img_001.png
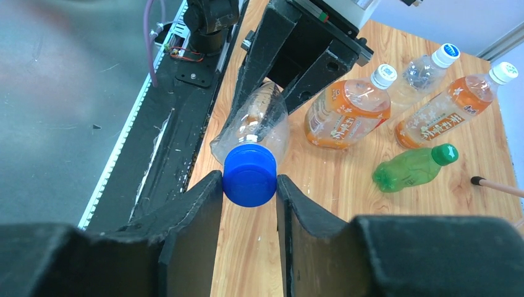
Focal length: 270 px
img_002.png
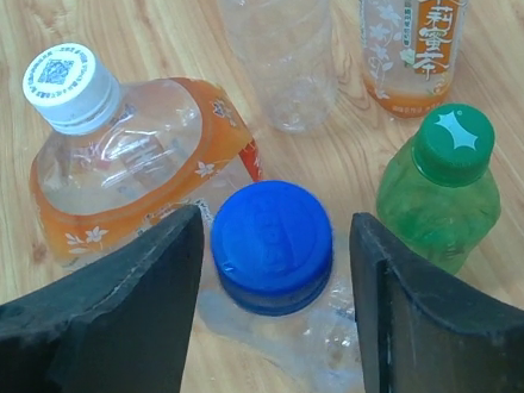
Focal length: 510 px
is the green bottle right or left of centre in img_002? Right
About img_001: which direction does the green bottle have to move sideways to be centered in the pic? Left
